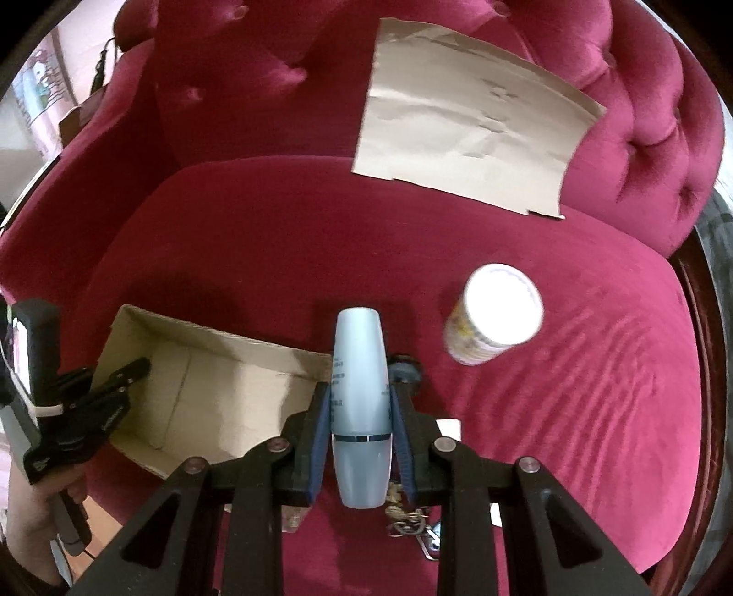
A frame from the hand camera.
Input: Say the depth of the red sofa seat at (572,413).
Output: 0.215 m
Input: Could you estimate how far the pale blue bottle at (359,404) is from the camera?
Output: 0.110 m
Input: Along the viewing direction, how far away is the surface at (332,554)?
Output: 0.172 m
Input: What distance separates the white-lidded cup at (492,317) from the camera?
Output: 0.178 m
Input: What's the straight distance from the pale blue bottle at (359,404) over to the open cardboard box at (201,390)?
Output: 0.189 m
